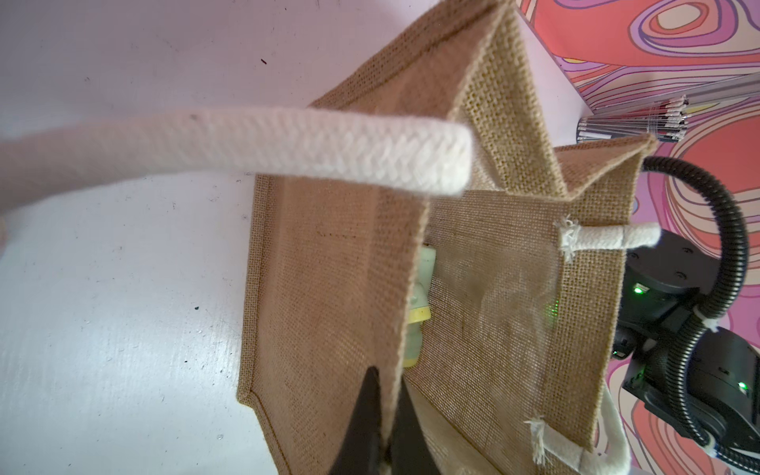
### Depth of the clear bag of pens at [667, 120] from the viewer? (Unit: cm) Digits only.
54.8

